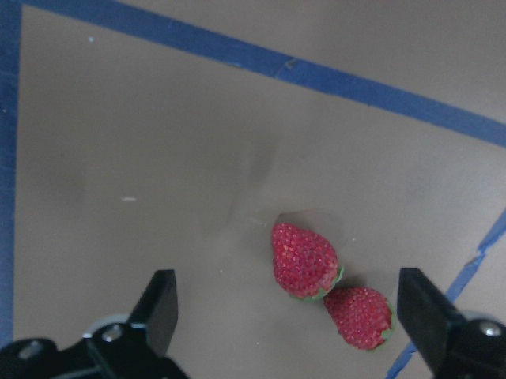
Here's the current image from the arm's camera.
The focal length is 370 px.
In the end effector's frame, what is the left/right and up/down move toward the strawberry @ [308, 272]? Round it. right: 1 cm and up: 0 cm
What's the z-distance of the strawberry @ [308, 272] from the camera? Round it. approximately 16 cm
